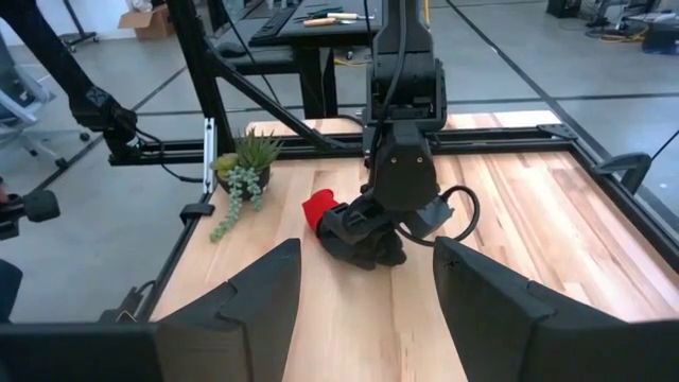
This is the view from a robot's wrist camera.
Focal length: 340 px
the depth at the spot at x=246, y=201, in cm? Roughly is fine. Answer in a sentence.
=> The range from the camera to the spot at x=246, y=201 is 65 centimetres.
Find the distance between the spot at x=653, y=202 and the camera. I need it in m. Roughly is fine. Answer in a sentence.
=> The camera is separated from the spot at x=653, y=202 by 1.80 metres.
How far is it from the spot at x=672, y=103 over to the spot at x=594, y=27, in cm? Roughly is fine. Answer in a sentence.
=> A string stretched from the spot at x=672, y=103 to the spot at x=594, y=27 would measure 208 centimetres.
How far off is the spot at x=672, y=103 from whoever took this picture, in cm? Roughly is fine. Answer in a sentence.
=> The camera sees the spot at x=672, y=103 at a depth of 259 centimetres.
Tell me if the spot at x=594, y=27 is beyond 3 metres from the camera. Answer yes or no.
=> Yes
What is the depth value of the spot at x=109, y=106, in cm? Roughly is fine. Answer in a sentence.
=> Measured from the camera, the spot at x=109, y=106 is 70 centimetres away.
